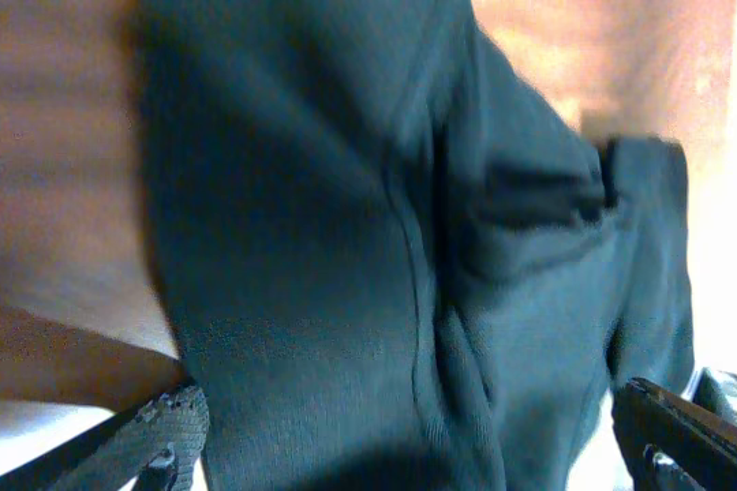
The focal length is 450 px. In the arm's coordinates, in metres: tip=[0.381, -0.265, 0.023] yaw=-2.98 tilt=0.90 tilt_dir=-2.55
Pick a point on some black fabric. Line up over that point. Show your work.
Black fabric: pixel (422, 272)
Going straight down, the gripper lands at: (321, 368)
Offset right in the image ≈ 0.040 m
Offset up in the image ≈ 0.020 m
Image right, in the arm's axes = (cos(yaw), sin(yaw)) = (cos(-2.98), sin(-2.98)) = (-0.987, -0.161)
Image up, in the arm's axes = (-sin(yaw), cos(yaw)) = (0.161, -0.987)
Move = offset right × image right + offset up × image up = 0.040 × (-0.987, -0.161) + 0.020 × (0.161, -0.987) = (-0.036, -0.026) m
Target = tip + move = (0.381, -0.265) + (-0.036, -0.026) = (0.345, -0.291) m
Distance to move = √((-0.036)² + (-0.026)²) = 0.044 m
Lined up already (within 0.02 m)? 0.044 ≥ 0.02, so no
